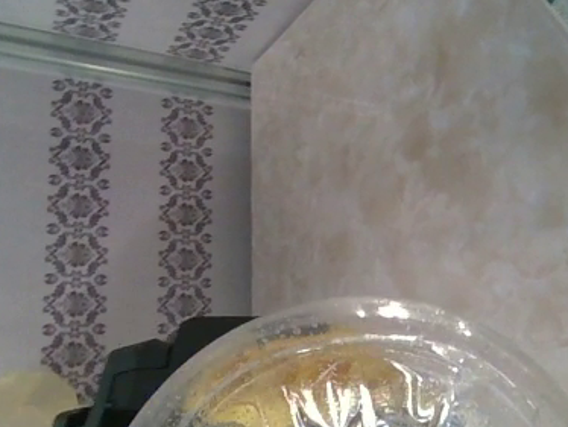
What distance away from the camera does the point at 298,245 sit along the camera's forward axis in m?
0.640

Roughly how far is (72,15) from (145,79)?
0.392ft

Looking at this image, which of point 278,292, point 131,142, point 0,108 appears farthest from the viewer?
point 131,142

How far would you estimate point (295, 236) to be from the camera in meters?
0.650

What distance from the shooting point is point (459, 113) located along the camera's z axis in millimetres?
416

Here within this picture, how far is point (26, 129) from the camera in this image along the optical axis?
0.746 metres

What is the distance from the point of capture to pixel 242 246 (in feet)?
2.727

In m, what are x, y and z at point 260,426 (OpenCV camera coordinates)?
(-0.003, 0.028, 0.077)

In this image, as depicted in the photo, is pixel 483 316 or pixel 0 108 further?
pixel 0 108

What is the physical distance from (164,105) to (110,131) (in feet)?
0.268

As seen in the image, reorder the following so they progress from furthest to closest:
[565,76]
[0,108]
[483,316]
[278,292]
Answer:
1. [0,108]
2. [278,292]
3. [483,316]
4. [565,76]

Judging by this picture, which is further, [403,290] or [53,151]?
[53,151]

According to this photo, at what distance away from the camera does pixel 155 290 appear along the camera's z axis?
771 mm

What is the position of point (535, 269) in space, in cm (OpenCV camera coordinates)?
(14.8, 3.3, 34.0)

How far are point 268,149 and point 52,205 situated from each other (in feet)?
0.875

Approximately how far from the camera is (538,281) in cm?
33.7

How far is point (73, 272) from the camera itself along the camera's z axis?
0.736 m

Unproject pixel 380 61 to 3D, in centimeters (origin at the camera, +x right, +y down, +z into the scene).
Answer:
(8.3, -12.9, 51.8)

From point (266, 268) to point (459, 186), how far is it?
13.66 inches

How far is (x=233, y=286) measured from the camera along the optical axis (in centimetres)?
81.5

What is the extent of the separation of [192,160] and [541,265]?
568 millimetres

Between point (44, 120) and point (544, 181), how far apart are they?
0.611m

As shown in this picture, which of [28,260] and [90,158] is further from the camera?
[90,158]
